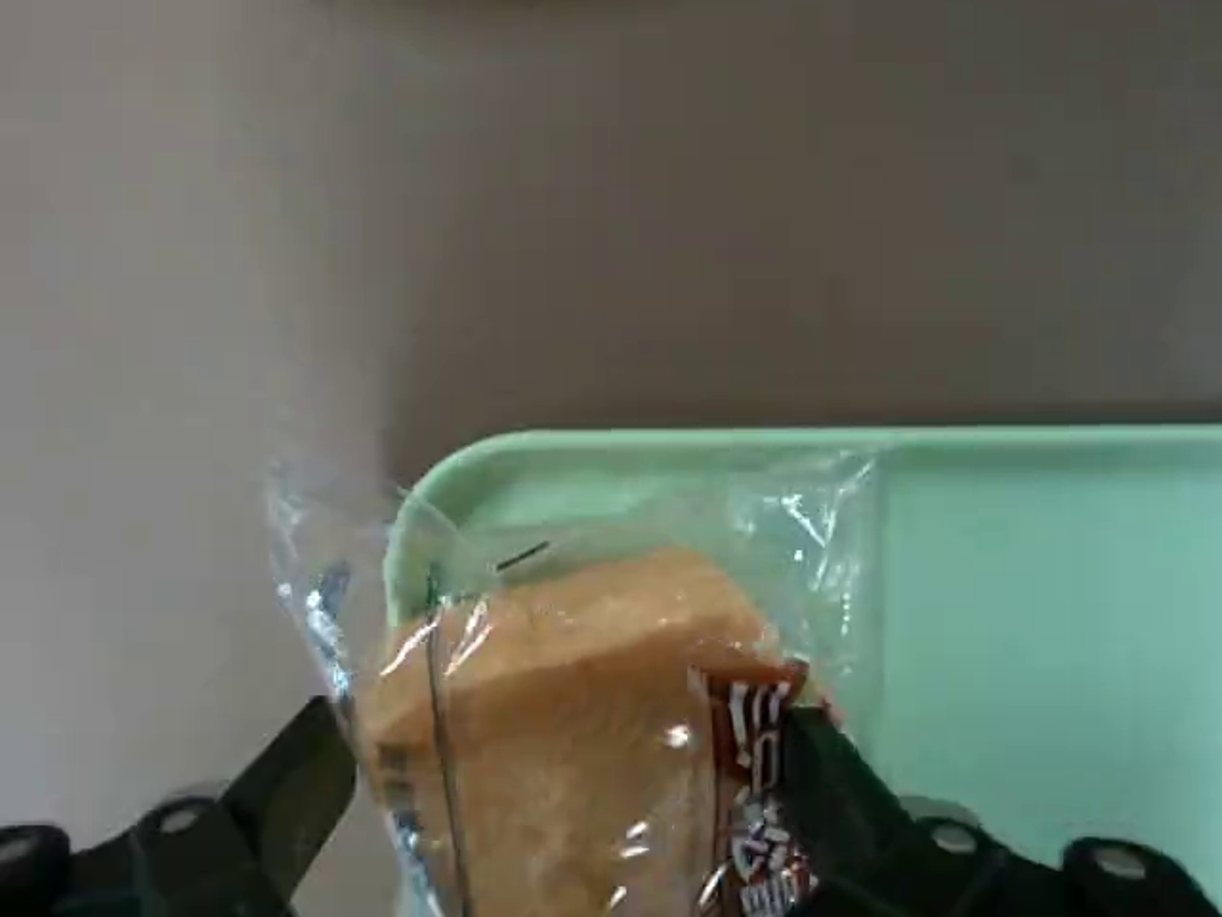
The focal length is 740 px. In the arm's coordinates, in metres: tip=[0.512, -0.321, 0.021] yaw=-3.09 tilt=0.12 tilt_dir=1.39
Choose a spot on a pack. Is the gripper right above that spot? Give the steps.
Pack: at (573, 725)
Where the gripper would land: (575, 709)
Gap right in the picture: about 0.002 m
Gap up in the picture: about 0.012 m (measured parallel to the ground, though from here the point appears below the landing spot)
Picture right, in the arm's axes = (cos(yaw), sin(yaw)) = (cos(-3.09), sin(-3.09)) = (-0.999, -0.052)
Picture up, in the arm's axes = (-sin(yaw), cos(yaw)) = (0.052, -0.999)
Move = gap right * picture right + gap up * picture up = 0.002 * (-0.999, -0.052) + 0.012 * (0.052, -0.999) = (-0.001, -0.012) m
New position = tip + move = (0.512, -0.321) + (-0.001, -0.012) = (0.511, -0.333) m
Distance to move = sqrt((-0.001)^2 + (-0.012)^2) = 0.012 m
Lined up (within 0.02 m)? 0.012 < 0.02, so yes
